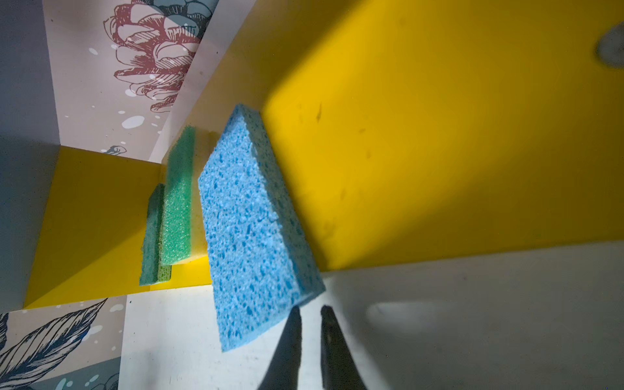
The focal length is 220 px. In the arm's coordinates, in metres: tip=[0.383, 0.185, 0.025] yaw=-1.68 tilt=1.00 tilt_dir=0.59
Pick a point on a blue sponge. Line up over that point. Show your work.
Blue sponge: at (250, 229)
Where the gripper would land: (319, 315)
Offset right in the picture ≈ -0.029 m
Offset up in the picture ≈ 0.036 m
Picture right, in the arm's axes = (cos(yaw), sin(yaw)) = (cos(-1.68), sin(-1.68)) = (-0.109, -0.994)
Picture up, in the arm's axes = (-sin(yaw), cos(yaw)) = (0.994, -0.109)
Move = offset right · picture right + offset up · picture up = -0.029 · (-0.109, -0.994) + 0.036 · (0.994, -0.109) = (0.039, 0.025) m
New position = tip + move = (0.383, 0.185) + (0.039, 0.025) = (0.422, 0.210) m
Distance to move = √(0.039² + 0.025²) = 0.046 m
Lined up before the move (within 0.02 m)? 0.046 ≥ 0.02, so no
